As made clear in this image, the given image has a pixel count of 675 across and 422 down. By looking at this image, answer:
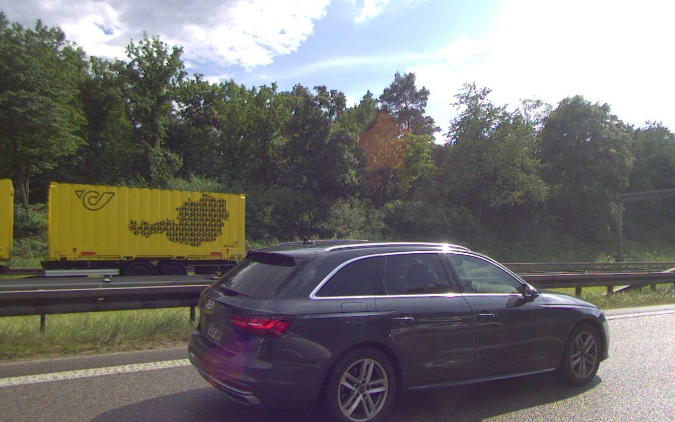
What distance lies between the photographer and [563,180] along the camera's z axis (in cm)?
5729

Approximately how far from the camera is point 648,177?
210 ft

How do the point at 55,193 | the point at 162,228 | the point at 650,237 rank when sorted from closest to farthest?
1. the point at 55,193
2. the point at 162,228
3. the point at 650,237

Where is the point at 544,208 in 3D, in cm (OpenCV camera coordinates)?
(2416, -28, 5847)

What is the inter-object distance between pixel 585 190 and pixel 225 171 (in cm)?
3783

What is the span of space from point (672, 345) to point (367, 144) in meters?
51.1

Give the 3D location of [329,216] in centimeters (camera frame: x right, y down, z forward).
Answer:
(-63, 45, 3946)

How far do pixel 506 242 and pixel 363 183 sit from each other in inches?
592

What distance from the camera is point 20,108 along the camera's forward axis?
91.9ft

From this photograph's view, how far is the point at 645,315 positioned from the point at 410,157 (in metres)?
46.3

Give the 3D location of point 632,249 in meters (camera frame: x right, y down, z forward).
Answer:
(33.86, 4.27, 57.33)

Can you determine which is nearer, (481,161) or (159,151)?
(159,151)

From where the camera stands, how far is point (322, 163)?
40402mm

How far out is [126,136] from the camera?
47845 millimetres

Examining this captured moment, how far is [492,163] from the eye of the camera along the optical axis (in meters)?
47.3

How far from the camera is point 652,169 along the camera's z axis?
214 ft

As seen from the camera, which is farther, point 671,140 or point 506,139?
point 671,140

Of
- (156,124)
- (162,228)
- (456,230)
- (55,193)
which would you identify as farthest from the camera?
(456,230)

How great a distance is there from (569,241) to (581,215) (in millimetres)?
5650

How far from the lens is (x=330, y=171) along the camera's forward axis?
40.1m

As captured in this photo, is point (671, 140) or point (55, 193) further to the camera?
point (671, 140)

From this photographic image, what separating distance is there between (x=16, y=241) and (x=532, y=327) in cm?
1797

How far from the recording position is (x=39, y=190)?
57.7 feet
